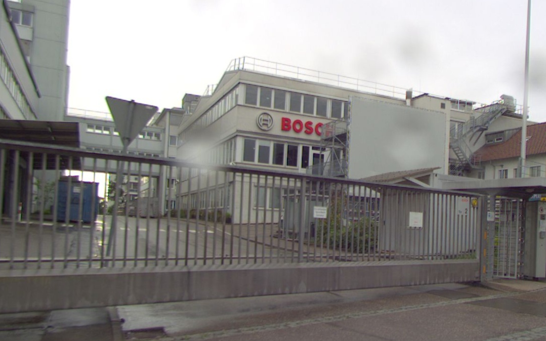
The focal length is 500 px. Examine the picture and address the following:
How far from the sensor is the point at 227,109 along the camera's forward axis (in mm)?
44964

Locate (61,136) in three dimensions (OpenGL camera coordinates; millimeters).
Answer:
(-12425, 1889, -31425)

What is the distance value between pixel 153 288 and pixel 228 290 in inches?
47.0

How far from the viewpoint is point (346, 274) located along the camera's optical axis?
906cm

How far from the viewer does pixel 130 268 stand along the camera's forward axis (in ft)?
23.2

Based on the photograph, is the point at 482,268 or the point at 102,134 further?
the point at 102,134

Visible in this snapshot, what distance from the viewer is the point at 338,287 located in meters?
8.98

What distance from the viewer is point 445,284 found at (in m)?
11.5

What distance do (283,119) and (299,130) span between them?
1620mm

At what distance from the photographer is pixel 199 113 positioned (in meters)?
55.7

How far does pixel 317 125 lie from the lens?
43.5 metres

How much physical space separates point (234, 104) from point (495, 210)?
1287 inches

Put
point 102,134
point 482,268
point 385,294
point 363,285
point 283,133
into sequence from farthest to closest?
1. point 102,134
2. point 283,133
3. point 482,268
4. point 385,294
5. point 363,285

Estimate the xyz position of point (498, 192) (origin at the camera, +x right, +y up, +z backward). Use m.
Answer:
(5.57, -0.49, -11.92)

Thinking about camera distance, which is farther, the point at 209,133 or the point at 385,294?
the point at 209,133

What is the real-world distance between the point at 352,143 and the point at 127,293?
1186 inches

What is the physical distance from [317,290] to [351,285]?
0.83 m

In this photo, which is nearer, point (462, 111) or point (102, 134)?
point (462, 111)

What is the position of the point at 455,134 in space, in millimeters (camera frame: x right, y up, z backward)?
(18102, 3468, -48681)

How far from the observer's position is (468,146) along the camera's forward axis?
4920 centimetres

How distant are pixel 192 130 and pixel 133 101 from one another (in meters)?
52.1

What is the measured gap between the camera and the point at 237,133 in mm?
41034

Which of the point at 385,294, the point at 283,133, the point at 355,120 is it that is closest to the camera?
the point at 385,294
